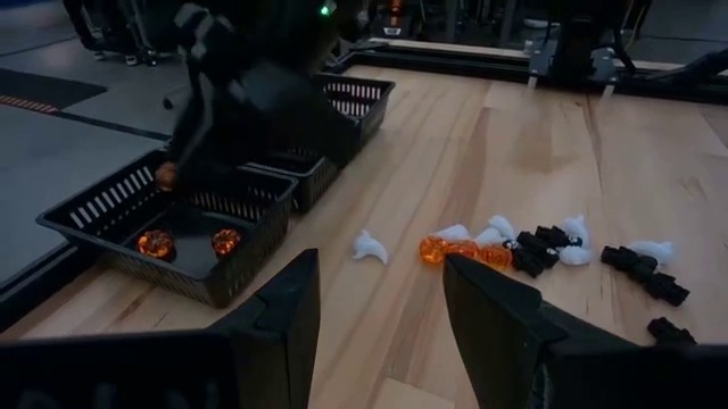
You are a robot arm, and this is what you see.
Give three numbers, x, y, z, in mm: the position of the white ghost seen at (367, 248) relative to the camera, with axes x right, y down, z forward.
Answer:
[1, 32, 290]
